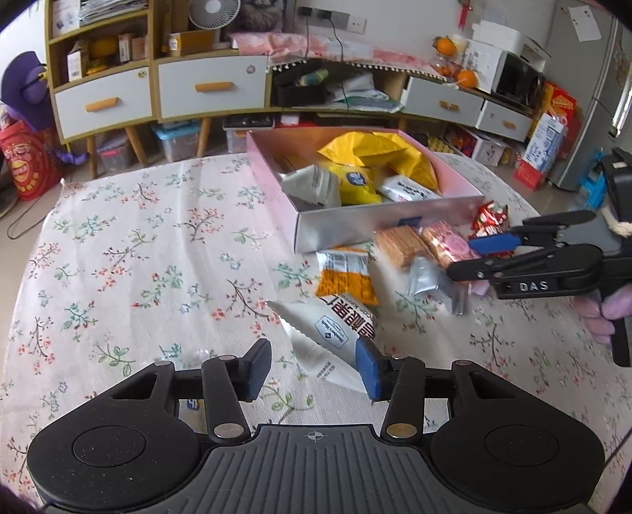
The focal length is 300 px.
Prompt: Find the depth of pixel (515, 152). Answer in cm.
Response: 140

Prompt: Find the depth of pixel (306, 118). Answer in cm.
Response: 102

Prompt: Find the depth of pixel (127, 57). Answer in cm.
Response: 66

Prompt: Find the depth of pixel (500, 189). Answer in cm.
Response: 46

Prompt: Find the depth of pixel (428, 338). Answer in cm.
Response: 23

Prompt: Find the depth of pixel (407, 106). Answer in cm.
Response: 104

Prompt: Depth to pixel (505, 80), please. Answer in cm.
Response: 102

